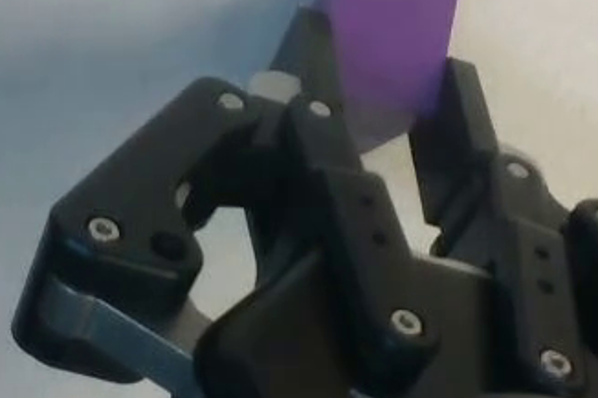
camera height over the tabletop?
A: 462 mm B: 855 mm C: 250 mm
C
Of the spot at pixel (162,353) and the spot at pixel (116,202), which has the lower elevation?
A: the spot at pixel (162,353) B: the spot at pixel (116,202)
B
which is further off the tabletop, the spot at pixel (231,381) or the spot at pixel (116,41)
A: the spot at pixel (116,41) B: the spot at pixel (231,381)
B
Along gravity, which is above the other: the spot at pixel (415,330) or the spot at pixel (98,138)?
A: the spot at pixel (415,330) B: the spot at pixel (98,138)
A
